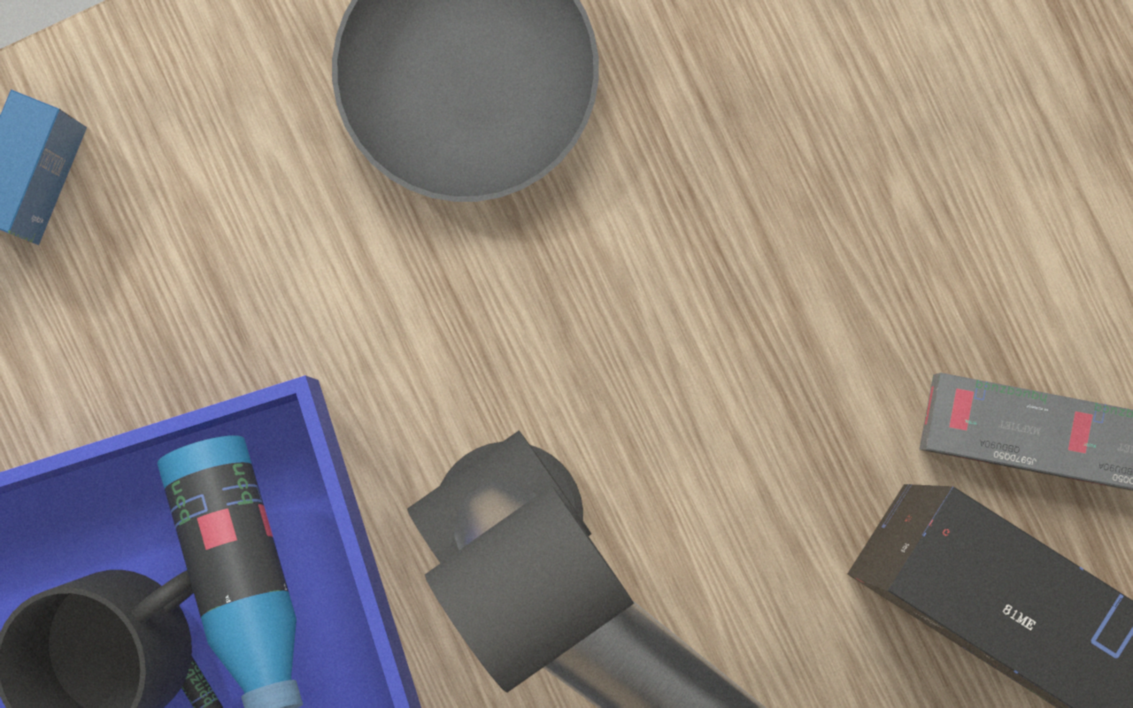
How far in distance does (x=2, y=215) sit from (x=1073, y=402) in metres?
0.59

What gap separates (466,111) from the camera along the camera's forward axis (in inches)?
63.00

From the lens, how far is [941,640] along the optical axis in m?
1.59

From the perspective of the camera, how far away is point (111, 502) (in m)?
1.59

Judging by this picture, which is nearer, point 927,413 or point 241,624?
point 241,624

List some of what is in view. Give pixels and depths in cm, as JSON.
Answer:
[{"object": "bowl", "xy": [465, 90], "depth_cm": 160.1}, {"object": "box", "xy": [34, 163], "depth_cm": 152.1}]

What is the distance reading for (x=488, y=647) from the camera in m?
1.22

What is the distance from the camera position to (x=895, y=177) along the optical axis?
1.60 metres

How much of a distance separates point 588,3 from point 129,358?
0.33 metres

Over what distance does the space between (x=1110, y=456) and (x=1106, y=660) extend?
0.21 m

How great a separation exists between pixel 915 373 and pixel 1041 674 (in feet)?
0.89

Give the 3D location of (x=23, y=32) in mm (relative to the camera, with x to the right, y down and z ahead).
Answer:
(-481, -285, 2510)

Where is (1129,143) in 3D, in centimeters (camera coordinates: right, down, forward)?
(31.8, -11.9, 160.0)

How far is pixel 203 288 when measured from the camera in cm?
160.2

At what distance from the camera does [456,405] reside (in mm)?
1598

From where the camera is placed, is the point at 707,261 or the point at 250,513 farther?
the point at 707,261

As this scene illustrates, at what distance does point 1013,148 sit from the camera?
1.60 m
